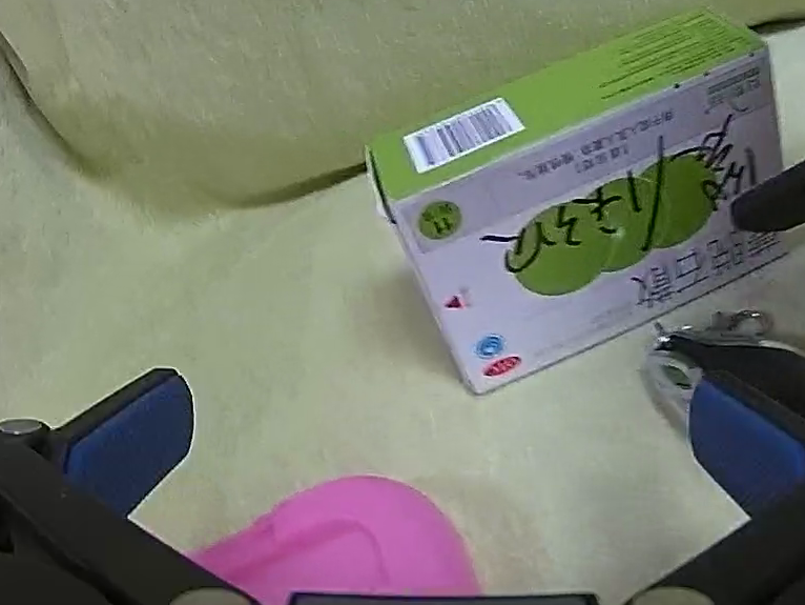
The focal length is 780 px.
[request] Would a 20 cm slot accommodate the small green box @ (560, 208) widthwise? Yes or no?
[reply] Yes
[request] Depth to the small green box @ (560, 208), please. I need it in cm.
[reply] 22.7
